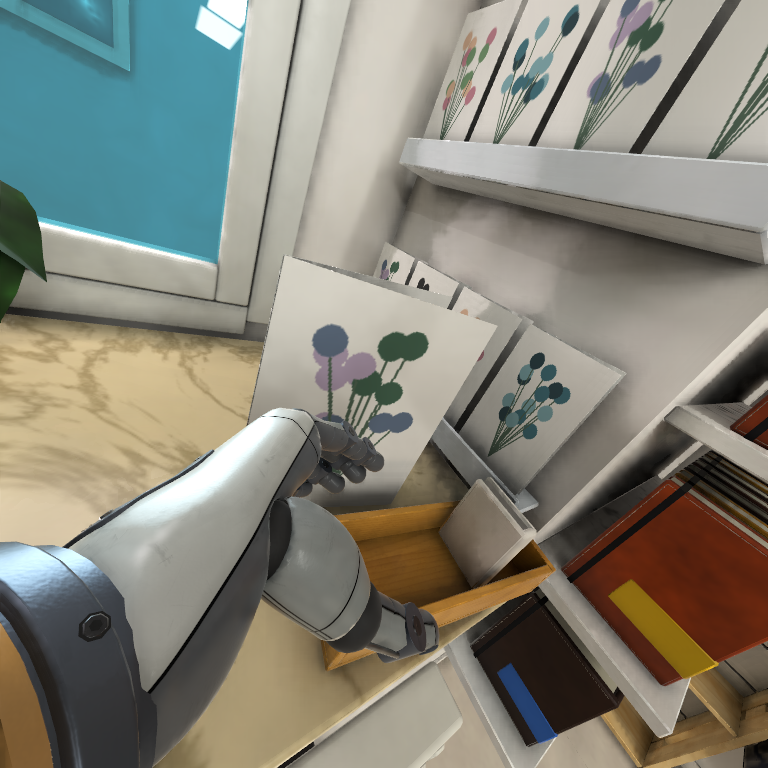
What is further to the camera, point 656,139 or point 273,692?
point 656,139

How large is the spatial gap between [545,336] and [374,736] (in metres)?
0.494

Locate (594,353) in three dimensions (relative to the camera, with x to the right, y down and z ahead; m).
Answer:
(0.243, -0.035, 0.346)

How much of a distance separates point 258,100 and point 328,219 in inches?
7.44

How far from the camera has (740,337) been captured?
26.8 cm

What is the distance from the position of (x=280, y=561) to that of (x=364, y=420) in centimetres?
20.8

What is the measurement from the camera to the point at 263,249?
20.85 inches

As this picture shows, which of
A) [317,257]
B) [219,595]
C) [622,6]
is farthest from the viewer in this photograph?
[317,257]

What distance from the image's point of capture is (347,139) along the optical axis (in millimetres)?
511

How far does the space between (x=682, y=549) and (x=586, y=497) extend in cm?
10.1

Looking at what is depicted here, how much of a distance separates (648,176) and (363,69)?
1.520 feet

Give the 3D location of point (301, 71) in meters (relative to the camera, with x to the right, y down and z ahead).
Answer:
(-0.116, -0.439, 0.421)

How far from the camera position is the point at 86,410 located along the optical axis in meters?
0.340

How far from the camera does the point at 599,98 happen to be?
0.968ft

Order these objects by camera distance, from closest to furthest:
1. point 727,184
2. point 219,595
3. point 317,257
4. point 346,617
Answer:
1. point 219,595
2. point 346,617
3. point 727,184
4. point 317,257

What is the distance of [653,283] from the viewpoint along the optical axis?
30.6 centimetres

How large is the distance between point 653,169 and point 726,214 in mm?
68

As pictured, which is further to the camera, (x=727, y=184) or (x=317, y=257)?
(x=317, y=257)

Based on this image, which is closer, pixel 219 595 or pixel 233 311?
pixel 219 595

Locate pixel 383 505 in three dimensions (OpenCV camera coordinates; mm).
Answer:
(-1, 157, 386)

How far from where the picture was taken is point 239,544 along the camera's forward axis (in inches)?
2.80

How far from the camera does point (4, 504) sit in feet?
0.796

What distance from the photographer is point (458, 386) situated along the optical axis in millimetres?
305
